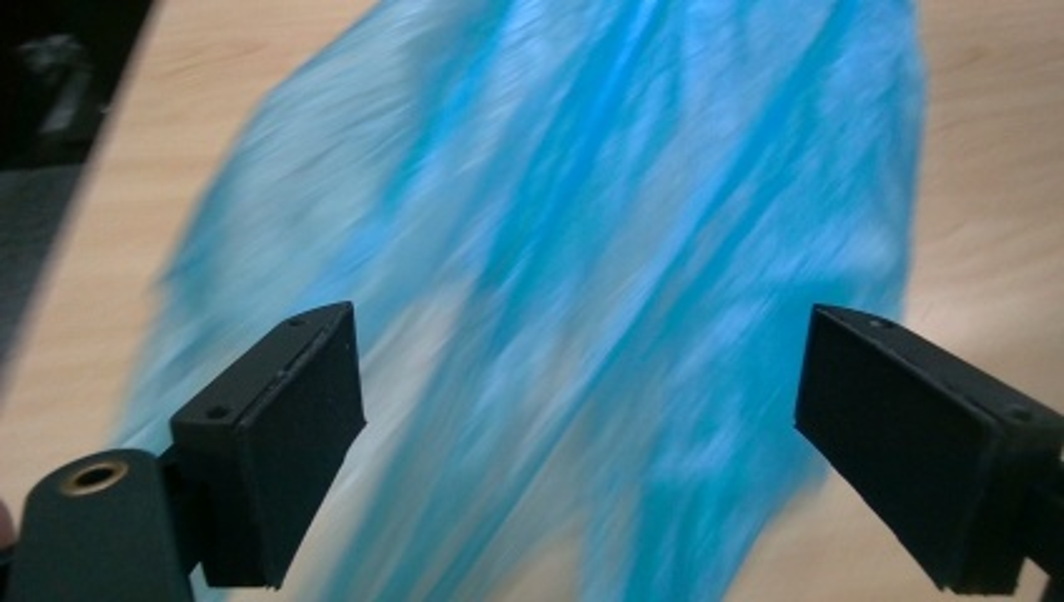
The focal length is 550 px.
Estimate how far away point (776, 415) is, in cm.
15.7
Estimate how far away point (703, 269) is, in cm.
18.4
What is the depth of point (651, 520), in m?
0.143
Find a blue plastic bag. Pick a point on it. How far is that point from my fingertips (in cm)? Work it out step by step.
Where the fingertips would meet: pixel (577, 337), depth: about 11.4 cm
Blue plastic bag: pixel (590, 264), depth: about 18.5 cm
Ahead = object depth - fingertip depth = 18.5 - 11.4 = 7.1 cm
Right of the fingertips: about 1.1 cm
Down from the fingertips: about -2.0 cm
Straight-line distance = sqrt(ahead^2 + right^2 + down^2) = sqrt(7.1^2 + 1.1^2 + (-2.0)^2) = 7.5 cm
